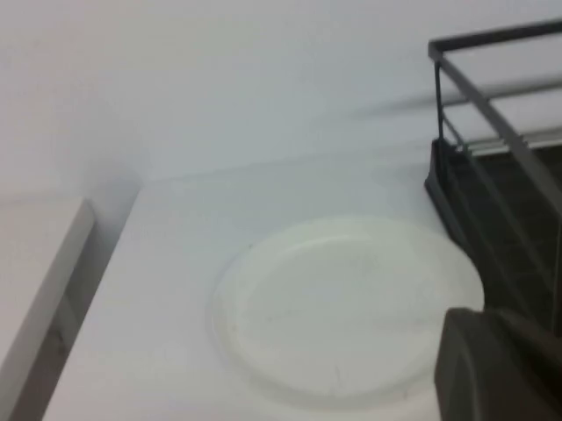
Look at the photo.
From where the camera stands, is the point at (x=112, y=224) or the point at (x=298, y=188) closer? Answer: the point at (x=298, y=188)
The point at (x=388, y=391): less than 70 cm from camera? Answer: yes
Which is the closer of the two, the point at (x=371, y=325) or the point at (x=343, y=406)? Answer: the point at (x=343, y=406)
What's the z-distance of the point at (x=44, y=218) from the camera, in centimetres? Answer: about 57.8 cm
What's the camera depth reading for the point at (x=257, y=75), in centimetres? Answer: about 53.7 cm
Report the point-to-point distance between the point at (x=371, y=325) and the point at (x=44, y=218). Report lengths in centimetres. Answer: about 38.5 cm
How far is it from the point at (x=112, y=224) over to the point at (x=257, y=75), in centimetres? Answer: about 25.2 cm
